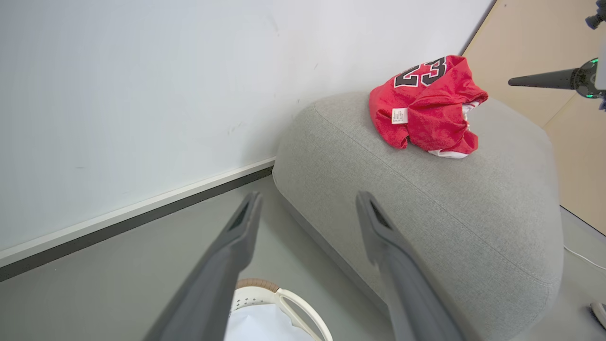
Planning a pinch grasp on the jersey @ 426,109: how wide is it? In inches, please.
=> 7.4 inches.
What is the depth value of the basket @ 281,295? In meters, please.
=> 0.359 meters.
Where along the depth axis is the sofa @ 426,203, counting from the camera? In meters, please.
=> 0.364 meters.
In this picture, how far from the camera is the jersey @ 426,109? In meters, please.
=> 0.391 meters.
